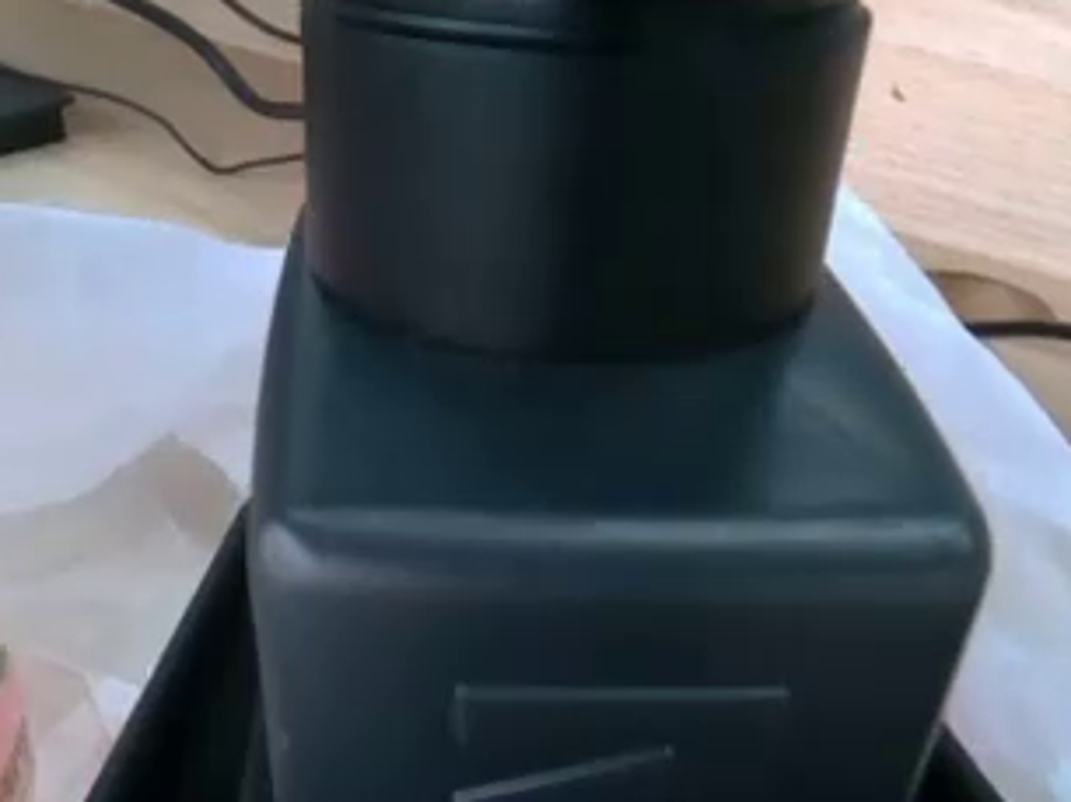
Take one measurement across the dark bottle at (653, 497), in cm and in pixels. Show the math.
Actual size ~ 3.5 cm
Endpoints: (260, 497), (971, 497)
Size in pixels = 971 - 260 = 711 px
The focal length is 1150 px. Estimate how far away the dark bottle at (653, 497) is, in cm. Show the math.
Distance = focal length * actual size / size in pixels = 1150 * 3.5 / 711 = 5.7 cm
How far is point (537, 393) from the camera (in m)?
0.062
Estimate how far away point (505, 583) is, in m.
0.054
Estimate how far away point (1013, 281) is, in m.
0.390
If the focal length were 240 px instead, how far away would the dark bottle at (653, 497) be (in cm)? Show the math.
Distance = focal length * actual size / size in pixels = 240 * 3.5 / 711 = 1.2 cm
